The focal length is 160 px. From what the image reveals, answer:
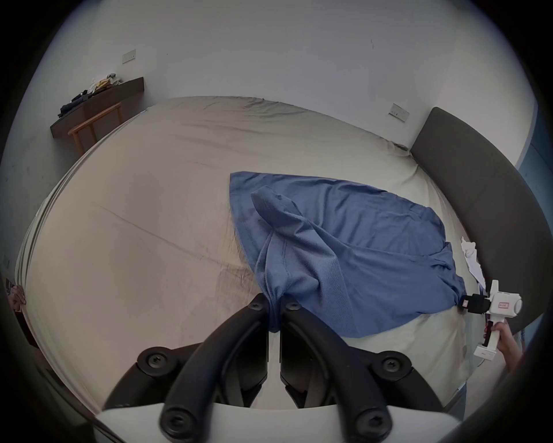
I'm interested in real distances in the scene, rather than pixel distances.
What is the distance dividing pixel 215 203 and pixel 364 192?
37.7 centimetres

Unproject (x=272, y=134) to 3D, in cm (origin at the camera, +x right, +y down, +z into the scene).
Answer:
(-1.6, -31.5, 53.6)

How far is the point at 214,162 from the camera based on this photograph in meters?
0.38

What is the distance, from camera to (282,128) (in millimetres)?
598

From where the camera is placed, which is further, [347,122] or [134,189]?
[347,122]

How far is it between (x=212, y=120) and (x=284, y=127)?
0.995 ft

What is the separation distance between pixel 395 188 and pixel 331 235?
0.43m

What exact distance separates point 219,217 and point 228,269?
98 mm

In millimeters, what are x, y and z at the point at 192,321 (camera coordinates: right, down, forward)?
(-110, 130, 171)

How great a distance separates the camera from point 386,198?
0.41 m

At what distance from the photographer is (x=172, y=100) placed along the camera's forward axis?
0.80 m

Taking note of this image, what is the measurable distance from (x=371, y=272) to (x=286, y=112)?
0.87 m

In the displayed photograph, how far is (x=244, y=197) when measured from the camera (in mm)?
311

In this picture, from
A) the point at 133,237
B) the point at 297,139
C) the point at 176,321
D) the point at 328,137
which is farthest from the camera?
the point at 328,137

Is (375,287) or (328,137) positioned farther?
(328,137)

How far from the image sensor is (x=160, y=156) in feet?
1.19

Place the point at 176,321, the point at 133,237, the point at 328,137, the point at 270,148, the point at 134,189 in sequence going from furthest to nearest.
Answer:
the point at 328,137
the point at 270,148
the point at 134,189
the point at 133,237
the point at 176,321

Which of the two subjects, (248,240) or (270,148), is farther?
(270,148)

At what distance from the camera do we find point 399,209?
1.299 feet

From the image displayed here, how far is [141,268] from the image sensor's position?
0.19m

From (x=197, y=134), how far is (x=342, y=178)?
0.49m

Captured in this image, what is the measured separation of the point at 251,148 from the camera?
44.4 centimetres

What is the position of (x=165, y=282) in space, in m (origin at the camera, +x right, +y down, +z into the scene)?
(-0.160, 0.087, 0.192)
